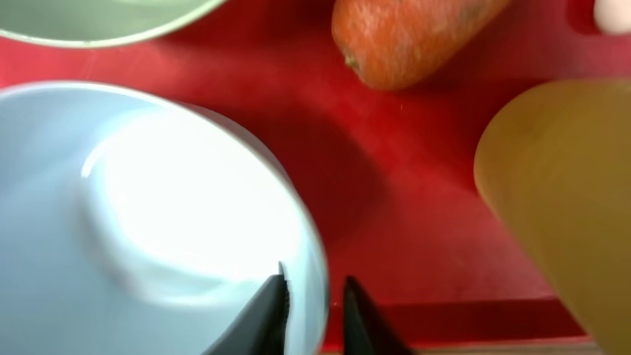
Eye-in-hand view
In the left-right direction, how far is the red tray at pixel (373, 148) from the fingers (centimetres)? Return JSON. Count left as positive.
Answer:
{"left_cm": -2.4}
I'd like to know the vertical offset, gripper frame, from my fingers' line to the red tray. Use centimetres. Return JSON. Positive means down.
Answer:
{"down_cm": -2.6}
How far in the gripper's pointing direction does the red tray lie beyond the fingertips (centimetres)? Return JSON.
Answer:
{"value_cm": 5.1}
